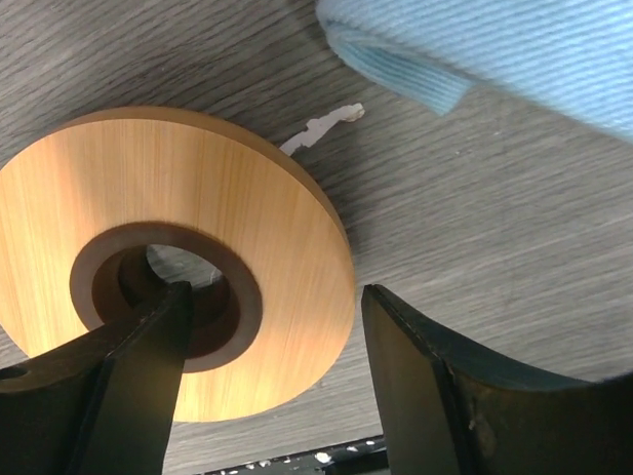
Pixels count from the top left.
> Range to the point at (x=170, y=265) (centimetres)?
Estimated at 16.2 cm.
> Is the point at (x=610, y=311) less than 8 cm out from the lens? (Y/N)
N.
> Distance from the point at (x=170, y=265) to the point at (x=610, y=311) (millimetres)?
Roughly 166 mm.
